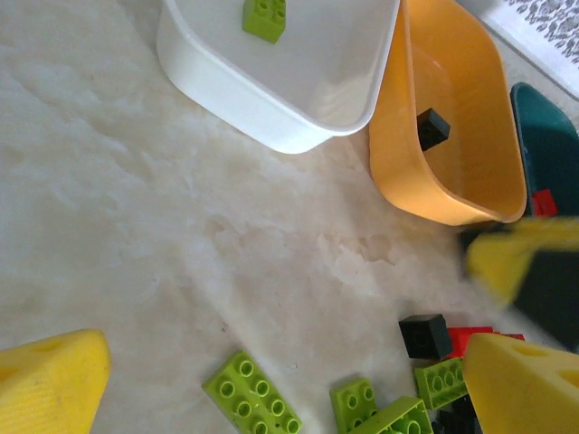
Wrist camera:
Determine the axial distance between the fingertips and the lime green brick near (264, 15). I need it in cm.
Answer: roughly 26.2 centimeters
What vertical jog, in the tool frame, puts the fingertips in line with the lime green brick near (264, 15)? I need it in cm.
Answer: 9.5 centimeters up
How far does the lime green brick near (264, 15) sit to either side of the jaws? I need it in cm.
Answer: 1.8 centimeters left
